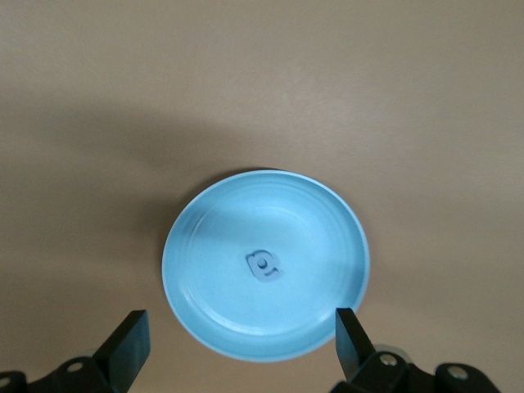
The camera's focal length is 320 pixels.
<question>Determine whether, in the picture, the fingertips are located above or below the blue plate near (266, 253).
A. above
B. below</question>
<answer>B</answer>
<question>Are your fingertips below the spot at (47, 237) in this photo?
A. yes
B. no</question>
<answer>A</answer>
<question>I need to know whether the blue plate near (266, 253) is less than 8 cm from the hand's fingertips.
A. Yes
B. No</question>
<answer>B</answer>
